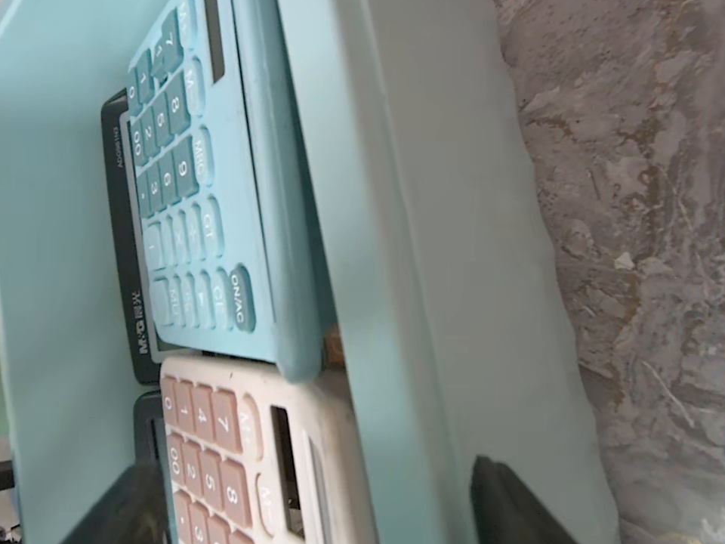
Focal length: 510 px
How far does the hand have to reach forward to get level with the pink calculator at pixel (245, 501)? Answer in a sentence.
To be level with the pink calculator at pixel (245, 501), the gripper must still advance 2.5 cm.
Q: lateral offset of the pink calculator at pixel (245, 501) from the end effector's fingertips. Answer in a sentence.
The lateral offset of the pink calculator at pixel (245, 501) from the gripper fingertips is 2.1 cm to the left.
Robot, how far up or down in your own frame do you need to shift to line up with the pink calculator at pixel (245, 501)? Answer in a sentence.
In the tool frame, the up-or-down offset from the tool line to the pink calculator at pixel (245, 501) is 3.9 cm down.
